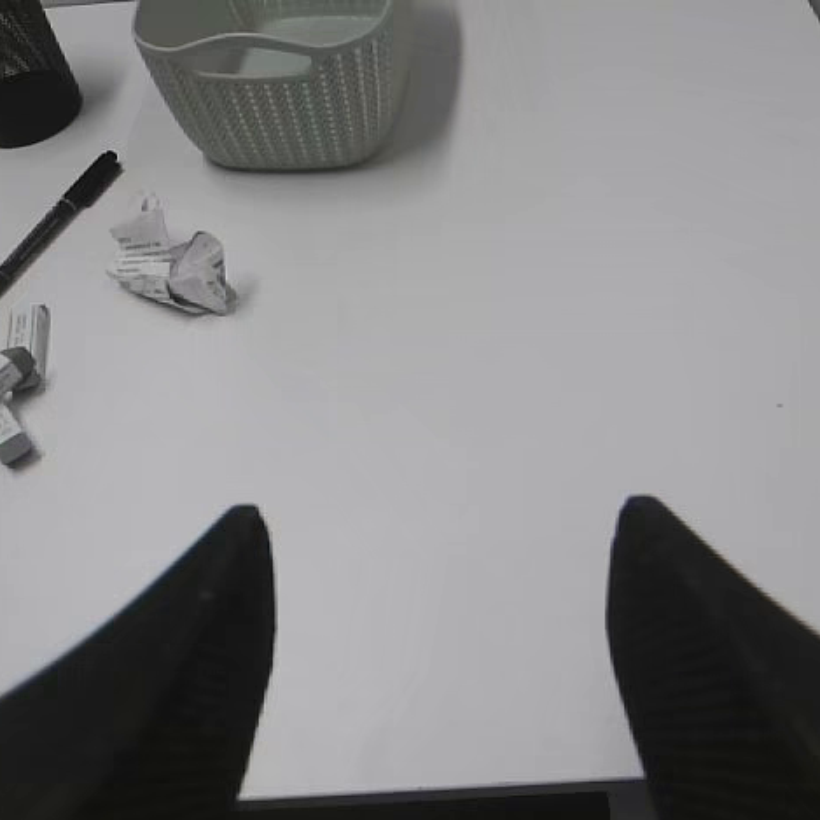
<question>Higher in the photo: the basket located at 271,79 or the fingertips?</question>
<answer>The basket located at 271,79.</answer>
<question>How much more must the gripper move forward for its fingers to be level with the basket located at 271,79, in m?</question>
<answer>0.399 metres.</answer>
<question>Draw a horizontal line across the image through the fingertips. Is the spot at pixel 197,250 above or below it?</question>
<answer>Above.</answer>
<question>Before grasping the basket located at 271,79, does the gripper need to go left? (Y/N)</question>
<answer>Y.</answer>
